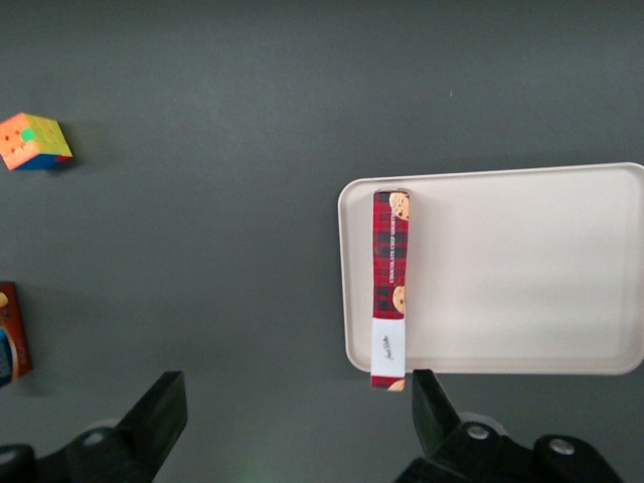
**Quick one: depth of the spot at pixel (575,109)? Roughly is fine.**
~0.45 meters.

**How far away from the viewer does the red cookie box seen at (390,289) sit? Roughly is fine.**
~0.43 meters.

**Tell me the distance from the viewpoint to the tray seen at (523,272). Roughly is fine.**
~0.49 meters.

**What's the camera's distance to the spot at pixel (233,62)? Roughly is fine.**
~0.51 meters.

